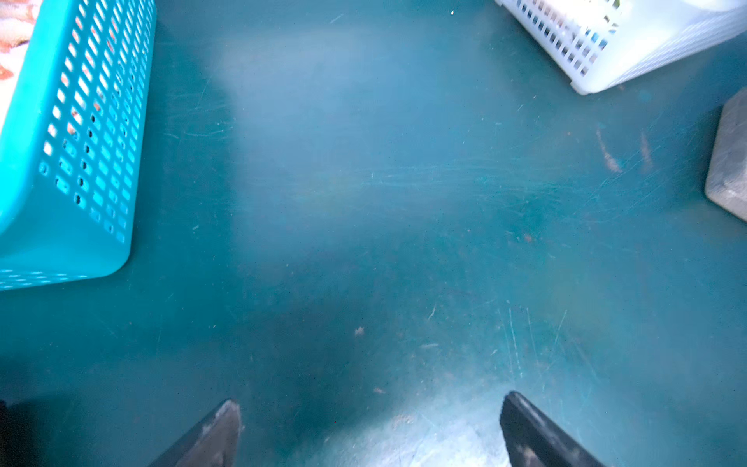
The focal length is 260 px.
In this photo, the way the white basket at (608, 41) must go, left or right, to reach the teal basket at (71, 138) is left.
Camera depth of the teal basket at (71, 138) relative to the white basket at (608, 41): closer.
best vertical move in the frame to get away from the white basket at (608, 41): down
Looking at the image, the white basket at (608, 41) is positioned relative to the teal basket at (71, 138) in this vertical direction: up.
